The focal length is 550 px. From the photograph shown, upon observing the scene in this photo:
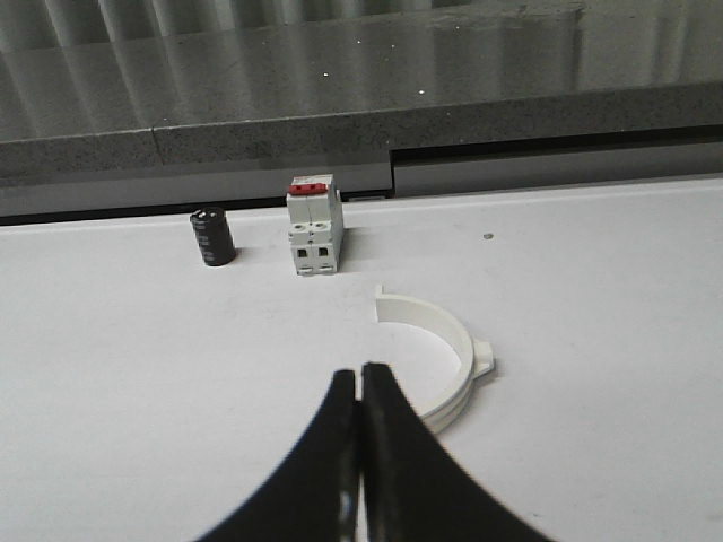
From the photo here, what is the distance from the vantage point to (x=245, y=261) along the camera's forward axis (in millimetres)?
492

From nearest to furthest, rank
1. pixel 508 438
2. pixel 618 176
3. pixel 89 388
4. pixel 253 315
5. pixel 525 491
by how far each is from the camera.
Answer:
pixel 525 491, pixel 508 438, pixel 89 388, pixel 253 315, pixel 618 176

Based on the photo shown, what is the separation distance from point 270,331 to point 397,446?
1.097 ft

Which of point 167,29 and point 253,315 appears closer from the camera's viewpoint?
point 253,315

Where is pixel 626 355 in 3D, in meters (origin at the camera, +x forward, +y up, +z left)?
(0.354, -0.061, -0.169)

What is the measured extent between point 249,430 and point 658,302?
0.29m

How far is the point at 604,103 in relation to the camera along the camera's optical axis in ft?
1.66

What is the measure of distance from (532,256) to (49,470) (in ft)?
1.21

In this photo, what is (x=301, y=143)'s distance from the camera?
1.766ft

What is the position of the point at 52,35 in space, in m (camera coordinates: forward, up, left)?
(1.146, 0.455, 0.624)

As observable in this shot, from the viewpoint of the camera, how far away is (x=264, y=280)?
0.46 metres

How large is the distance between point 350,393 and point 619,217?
46.7 centimetres

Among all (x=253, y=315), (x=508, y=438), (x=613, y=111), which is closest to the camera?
(x=508, y=438)

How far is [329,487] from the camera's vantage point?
72 mm

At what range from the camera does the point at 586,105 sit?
19.95 inches

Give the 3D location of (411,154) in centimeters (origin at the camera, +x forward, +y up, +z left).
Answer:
(54.8, 10.2, -5.3)

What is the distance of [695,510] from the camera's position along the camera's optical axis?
26.2 cm

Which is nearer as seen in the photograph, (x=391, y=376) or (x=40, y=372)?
(x=391, y=376)

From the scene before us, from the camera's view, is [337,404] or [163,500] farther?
[163,500]

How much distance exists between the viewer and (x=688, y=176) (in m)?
0.55

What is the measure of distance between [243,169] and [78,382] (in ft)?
0.88

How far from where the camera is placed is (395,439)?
83mm

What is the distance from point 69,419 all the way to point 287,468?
33.2cm
